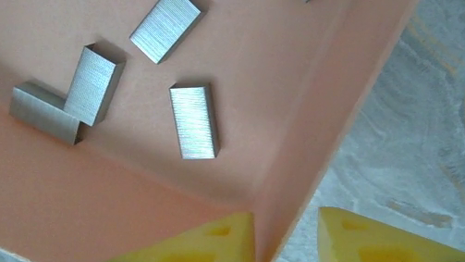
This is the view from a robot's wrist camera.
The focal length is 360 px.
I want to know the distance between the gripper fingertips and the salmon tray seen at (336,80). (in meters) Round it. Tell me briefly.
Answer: The distance from the fingertips to the salmon tray seen at (336,80) is 0.04 meters.
